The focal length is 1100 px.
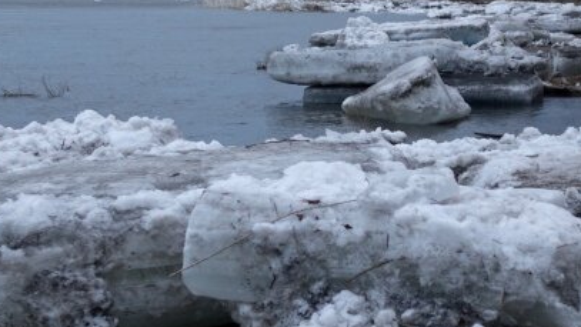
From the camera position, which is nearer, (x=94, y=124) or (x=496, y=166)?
(x=496, y=166)

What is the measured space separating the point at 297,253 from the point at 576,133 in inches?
157

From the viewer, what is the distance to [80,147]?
23.1 feet

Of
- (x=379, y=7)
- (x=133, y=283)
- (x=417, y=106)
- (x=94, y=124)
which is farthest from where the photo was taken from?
(x=379, y=7)

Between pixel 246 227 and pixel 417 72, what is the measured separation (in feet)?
23.3

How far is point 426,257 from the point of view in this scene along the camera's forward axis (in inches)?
136

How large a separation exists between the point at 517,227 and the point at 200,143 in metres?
3.22

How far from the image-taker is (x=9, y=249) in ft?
13.3

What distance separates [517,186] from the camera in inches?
200

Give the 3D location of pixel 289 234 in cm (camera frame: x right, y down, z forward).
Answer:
(0, 23, 357)

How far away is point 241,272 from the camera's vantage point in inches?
143

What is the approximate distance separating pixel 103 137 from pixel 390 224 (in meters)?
3.98

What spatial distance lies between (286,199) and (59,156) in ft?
11.4

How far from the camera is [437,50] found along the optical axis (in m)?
12.4

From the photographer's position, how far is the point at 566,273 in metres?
3.28

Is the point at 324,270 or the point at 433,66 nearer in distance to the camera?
the point at 324,270

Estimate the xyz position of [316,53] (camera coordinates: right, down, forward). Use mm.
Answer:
(287, -1222, 12192)

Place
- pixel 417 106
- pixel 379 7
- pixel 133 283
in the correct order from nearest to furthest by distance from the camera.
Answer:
pixel 133 283
pixel 417 106
pixel 379 7

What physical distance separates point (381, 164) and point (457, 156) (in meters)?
0.89

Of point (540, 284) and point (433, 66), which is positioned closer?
point (540, 284)

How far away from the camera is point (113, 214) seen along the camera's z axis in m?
4.20

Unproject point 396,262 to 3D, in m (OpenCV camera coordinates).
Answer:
(0.34, 0.31, 3.49)

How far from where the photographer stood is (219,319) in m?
4.32
